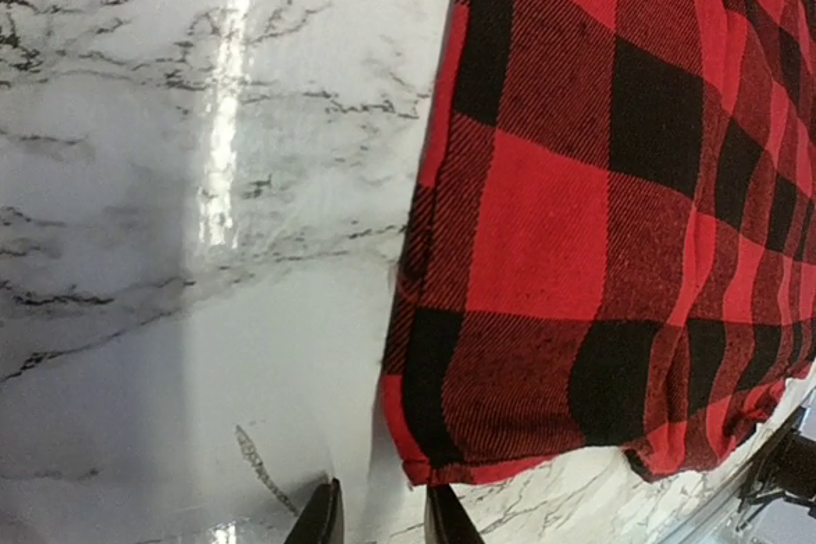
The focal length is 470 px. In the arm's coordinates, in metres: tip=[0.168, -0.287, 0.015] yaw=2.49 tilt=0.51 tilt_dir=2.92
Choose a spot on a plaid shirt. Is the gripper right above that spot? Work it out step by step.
Plaid shirt: at (608, 272)
Spot straight below the gripper: (368, 483)
Error right in the image ~ 0.066 m
Error up in the image ~ 0.044 m
Image right, in the arm's axes = (cos(yaw), sin(yaw)) = (cos(2.49), sin(2.49)) = (-0.795, 0.606)
Image up, in the arm's axes = (-sin(yaw), cos(yaw)) = (-0.606, -0.795)
Move = error right * image right + error up * image up = 0.066 * (-0.795, 0.606) + 0.044 * (-0.606, -0.795) = (-0.079, 0.005) m
Goal = tip + move = (0.168, -0.287) + (-0.079, 0.005) = (0.089, -0.282) m
Distance to move = sqrt((-0.079)**2 + 0.005**2) = 0.079 m
Lined up (within 0.02 m)? 0.079 >= 0.02, so no
